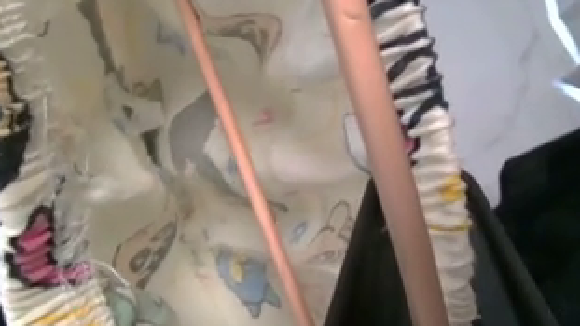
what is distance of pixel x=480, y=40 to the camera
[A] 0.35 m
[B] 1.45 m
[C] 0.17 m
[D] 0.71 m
[B]

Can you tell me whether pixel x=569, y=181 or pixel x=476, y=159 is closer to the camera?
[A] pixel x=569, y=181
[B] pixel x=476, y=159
[A]

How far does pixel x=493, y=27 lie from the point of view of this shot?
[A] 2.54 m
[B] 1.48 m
[B]

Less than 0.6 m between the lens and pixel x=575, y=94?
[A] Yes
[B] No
[B]

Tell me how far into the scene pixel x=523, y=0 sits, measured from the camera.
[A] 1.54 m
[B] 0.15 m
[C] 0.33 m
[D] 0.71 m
[A]

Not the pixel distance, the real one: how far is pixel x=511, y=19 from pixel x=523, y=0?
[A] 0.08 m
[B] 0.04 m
[A]

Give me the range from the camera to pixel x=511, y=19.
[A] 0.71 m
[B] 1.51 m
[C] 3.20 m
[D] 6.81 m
[B]

